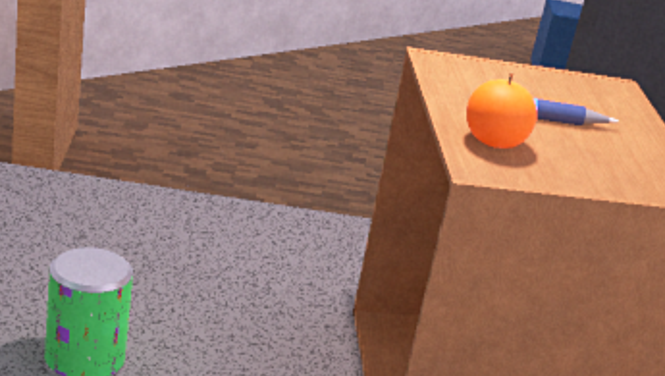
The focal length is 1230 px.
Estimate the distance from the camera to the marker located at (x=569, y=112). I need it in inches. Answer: Approx. 44.6 in
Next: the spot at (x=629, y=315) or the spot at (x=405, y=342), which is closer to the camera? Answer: The spot at (x=629, y=315)
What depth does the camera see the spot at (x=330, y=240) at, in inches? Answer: Approx. 60.0 in
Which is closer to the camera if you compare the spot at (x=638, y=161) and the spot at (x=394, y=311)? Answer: The spot at (x=638, y=161)
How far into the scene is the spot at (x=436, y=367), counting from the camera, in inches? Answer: Approx. 42.7 in
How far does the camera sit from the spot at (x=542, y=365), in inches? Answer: Approx. 43.1 in
